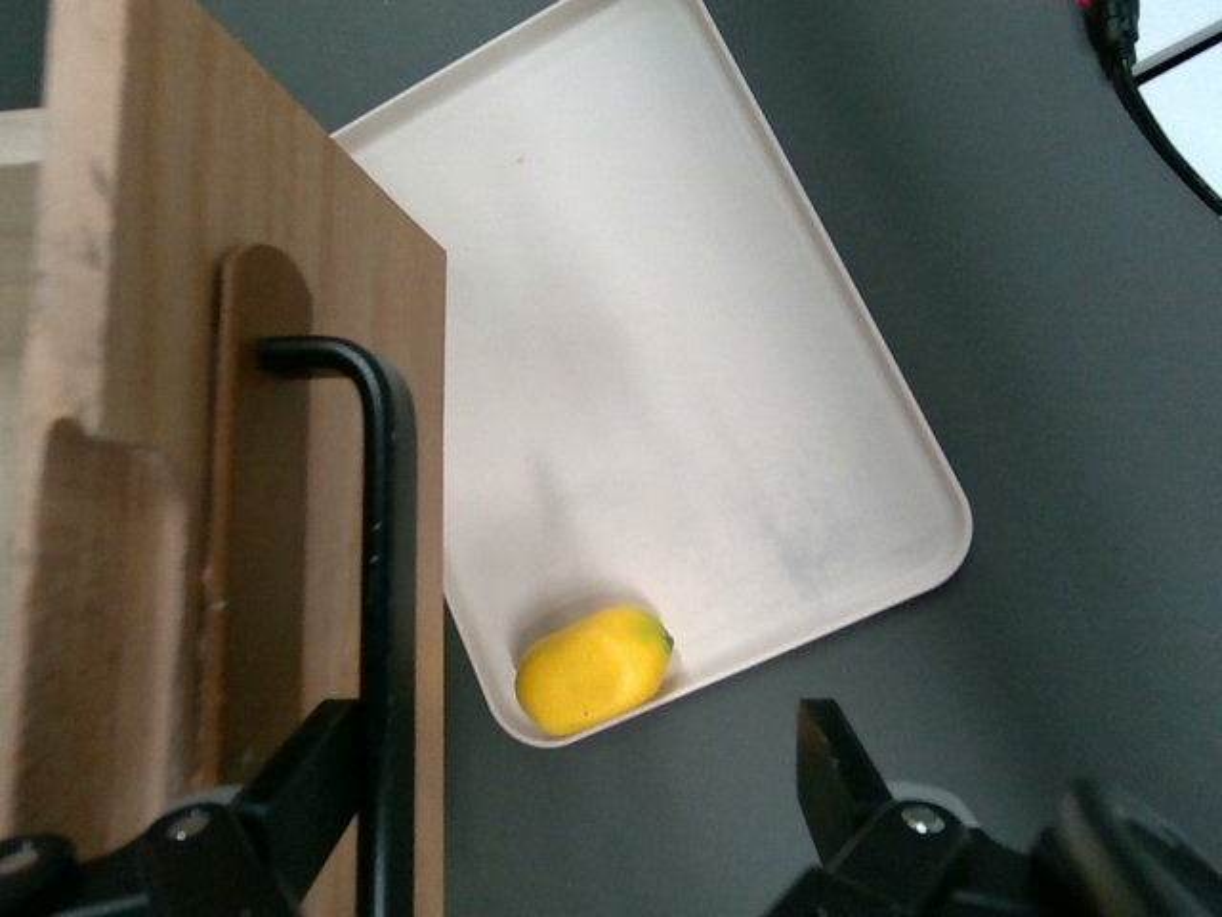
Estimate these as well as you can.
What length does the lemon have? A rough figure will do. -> 8 centimeters
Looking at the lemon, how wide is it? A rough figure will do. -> 5 centimeters
